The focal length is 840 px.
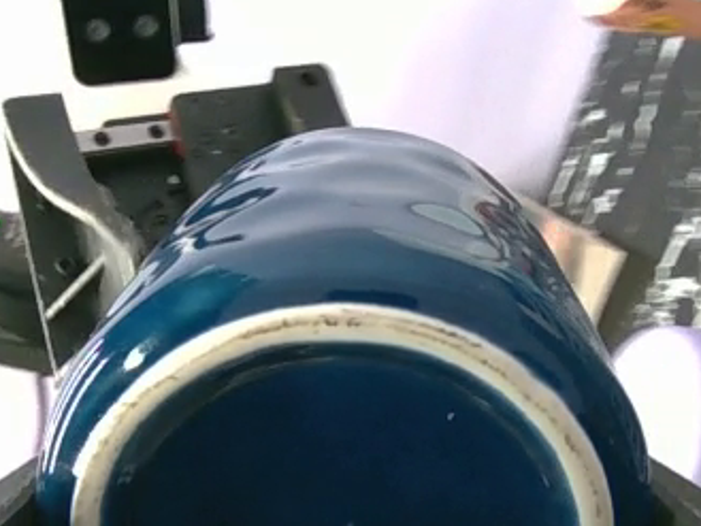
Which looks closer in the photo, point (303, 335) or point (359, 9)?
point (303, 335)

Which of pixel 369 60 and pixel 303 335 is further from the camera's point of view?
pixel 369 60

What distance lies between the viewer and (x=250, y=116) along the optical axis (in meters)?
0.32

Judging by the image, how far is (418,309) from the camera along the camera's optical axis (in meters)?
0.09

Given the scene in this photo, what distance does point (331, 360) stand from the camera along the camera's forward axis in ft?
0.31

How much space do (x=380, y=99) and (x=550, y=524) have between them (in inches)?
26.79

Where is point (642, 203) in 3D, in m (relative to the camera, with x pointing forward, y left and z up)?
(0.609, -0.212, 0.043)

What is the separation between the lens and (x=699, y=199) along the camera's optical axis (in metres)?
0.55

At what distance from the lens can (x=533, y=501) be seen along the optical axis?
0.10m

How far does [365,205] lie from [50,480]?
0.05m

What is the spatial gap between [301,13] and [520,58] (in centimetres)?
19.9

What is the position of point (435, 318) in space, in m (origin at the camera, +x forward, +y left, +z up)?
(0.094, -0.010, -0.006)

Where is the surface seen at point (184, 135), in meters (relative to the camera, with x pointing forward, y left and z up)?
(0.310, 0.060, 0.046)

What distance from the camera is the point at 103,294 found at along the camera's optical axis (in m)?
0.26

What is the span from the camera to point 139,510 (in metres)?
0.10

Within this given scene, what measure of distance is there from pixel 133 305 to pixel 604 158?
2.054 feet

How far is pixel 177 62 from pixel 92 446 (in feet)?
0.87

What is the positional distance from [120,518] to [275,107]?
236mm

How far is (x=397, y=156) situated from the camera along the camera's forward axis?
0.477 feet

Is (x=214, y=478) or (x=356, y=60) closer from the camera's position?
(x=214, y=478)

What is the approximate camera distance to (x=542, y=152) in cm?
78.2
